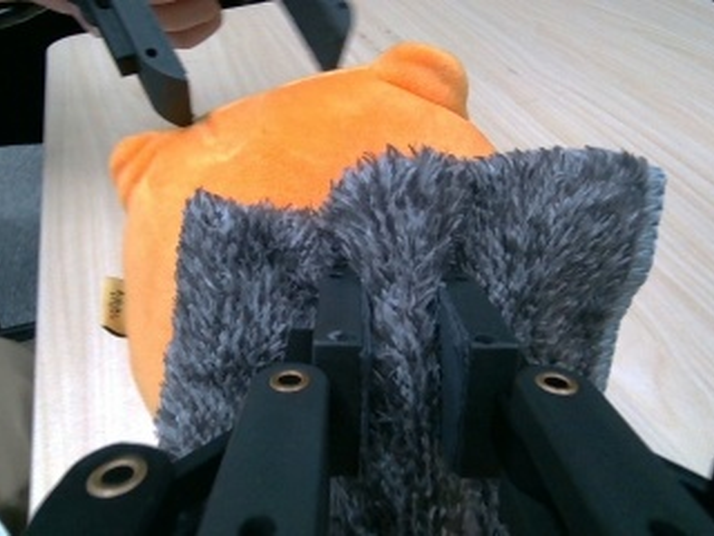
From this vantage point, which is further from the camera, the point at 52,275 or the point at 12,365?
the point at 12,365

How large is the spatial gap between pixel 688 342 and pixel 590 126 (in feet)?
0.566

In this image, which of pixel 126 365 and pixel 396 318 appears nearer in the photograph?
pixel 396 318

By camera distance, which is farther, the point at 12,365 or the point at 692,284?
the point at 12,365

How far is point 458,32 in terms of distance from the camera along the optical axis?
0.431 metres

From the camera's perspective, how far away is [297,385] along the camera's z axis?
0.068 meters

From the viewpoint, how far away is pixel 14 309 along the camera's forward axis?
105.7cm

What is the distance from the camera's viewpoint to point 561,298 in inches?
3.79

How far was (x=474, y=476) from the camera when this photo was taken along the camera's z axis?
7.8 centimetres

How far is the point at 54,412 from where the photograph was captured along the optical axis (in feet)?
0.630

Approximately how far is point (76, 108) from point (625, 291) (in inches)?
15.09

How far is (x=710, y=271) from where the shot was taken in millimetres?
240

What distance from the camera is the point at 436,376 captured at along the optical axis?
8.7 centimetres

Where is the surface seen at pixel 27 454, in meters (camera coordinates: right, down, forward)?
(-0.183, 0.104, 0.264)

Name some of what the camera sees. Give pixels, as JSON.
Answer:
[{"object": "orange toy", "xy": [264, 144]}]

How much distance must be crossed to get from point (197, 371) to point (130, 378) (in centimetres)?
13.0

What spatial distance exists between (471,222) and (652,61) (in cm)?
39.8

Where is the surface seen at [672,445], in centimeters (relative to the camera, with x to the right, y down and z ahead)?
(11.8, 6.6, 18.3)
